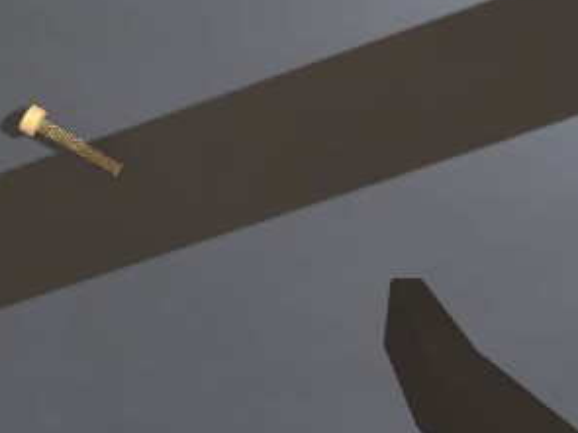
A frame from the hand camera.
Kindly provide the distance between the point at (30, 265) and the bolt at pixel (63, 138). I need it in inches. 2.3 in
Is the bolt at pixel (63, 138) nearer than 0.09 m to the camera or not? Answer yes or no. no
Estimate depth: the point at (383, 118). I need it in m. 0.193 m
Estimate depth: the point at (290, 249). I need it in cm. 21.4 cm
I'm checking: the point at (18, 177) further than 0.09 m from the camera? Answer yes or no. yes
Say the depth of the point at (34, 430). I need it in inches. 9.7 in
